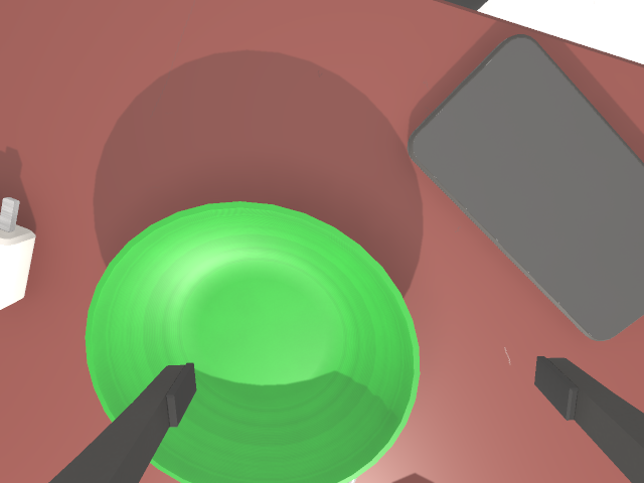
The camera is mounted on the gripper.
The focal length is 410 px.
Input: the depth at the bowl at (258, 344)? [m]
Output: 0.249
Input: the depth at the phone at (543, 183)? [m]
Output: 0.209
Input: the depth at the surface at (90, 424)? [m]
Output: 0.277
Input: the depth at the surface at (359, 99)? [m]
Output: 0.212
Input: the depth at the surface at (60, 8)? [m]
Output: 0.210
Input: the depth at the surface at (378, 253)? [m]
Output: 0.233
